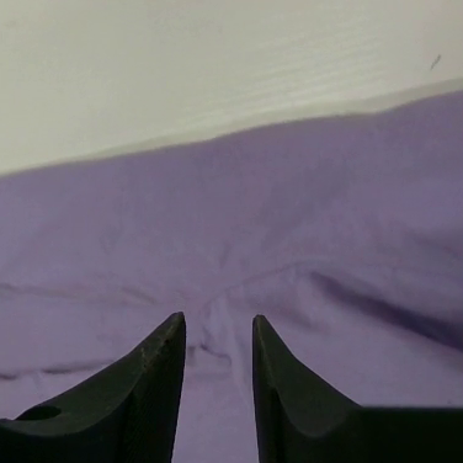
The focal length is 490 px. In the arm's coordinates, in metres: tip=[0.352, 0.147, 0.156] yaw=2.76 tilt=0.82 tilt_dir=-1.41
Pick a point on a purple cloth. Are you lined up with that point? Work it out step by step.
Purple cloth: at (324, 241)
Going straight down, the gripper lands at: (349, 254)
Offset right in the picture ≈ -0.014 m
Offset up in the picture ≈ 0.006 m
Picture right, in the arm's axes = (cos(yaw), sin(yaw)) = (cos(2.76), sin(2.76)) = (-0.928, 0.372)
Picture up, in the arm's axes = (-sin(yaw), cos(yaw)) = (-0.372, -0.928)
Move = offset right · picture right + offset up · picture up = -0.014 · (-0.928, 0.372) + 0.006 · (-0.372, -0.928) = (0.011, -0.011) m
Goal = tip + move = (0.352, 0.147) + (0.011, -0.011) = (0.363, 0.136) m
Length of the move = √(0.011² + (-0.011)²) = 0.016 m
Lined up (within 0.02 m)? 0.016 < 0.02, so yes
